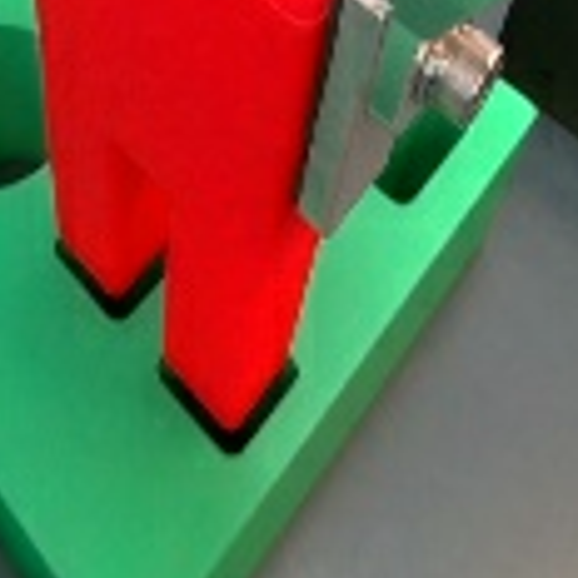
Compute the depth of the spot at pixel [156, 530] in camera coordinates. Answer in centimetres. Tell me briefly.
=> The camera sees the spot at pixel [156, 530] at a depth of 17.7 cm.
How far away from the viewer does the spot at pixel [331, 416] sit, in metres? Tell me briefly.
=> The camera is separated from the spot at pixel [331, 416] by 0.205 m.
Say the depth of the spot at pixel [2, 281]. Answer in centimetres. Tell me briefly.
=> Seen from the camera, the spot at pixel [2, 281] lies at a depth of 19.6 cm.
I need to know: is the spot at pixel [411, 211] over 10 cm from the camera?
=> yes
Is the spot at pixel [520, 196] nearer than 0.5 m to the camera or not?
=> yes
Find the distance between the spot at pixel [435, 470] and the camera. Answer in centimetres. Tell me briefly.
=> The camera sees the spot at pixel [435, 470] at a depth of 25.0 cm.
